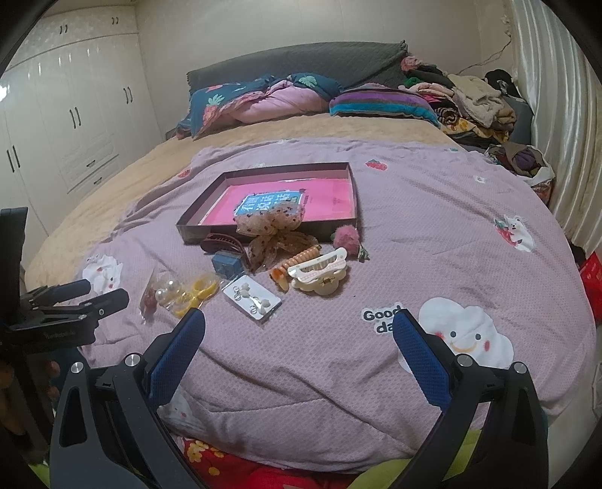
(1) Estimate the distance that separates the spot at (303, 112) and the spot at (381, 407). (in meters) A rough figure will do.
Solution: 1.45
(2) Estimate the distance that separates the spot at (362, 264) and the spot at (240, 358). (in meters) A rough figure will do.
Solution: 0.20
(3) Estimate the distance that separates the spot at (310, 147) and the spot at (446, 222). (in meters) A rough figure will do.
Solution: 0.47
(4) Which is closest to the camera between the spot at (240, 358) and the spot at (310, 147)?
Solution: spot at (240, 358)
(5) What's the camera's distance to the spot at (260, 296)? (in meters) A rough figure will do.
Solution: 0.29
